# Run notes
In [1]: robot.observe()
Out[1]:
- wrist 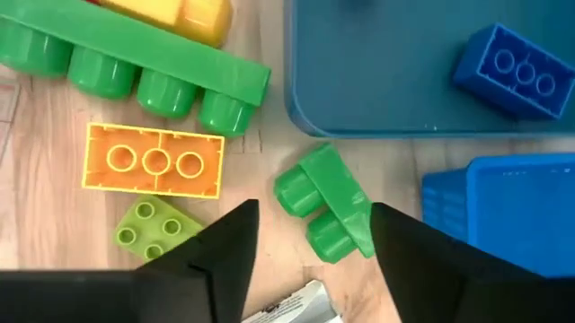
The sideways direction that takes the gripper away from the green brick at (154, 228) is right.
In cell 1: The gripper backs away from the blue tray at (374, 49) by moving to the left.
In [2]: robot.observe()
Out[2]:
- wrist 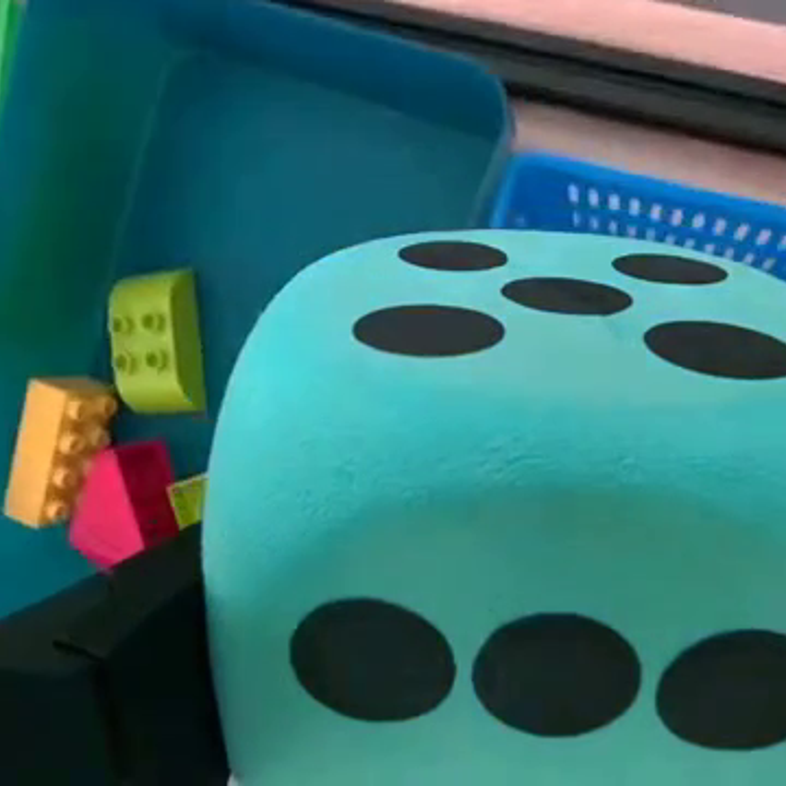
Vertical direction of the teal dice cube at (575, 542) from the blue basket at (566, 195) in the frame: down
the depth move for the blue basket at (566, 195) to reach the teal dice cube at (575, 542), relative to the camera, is closer
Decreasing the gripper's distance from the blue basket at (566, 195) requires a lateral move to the right.
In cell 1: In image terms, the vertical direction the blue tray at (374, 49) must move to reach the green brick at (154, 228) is down.
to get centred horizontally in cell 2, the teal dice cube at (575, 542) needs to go left.
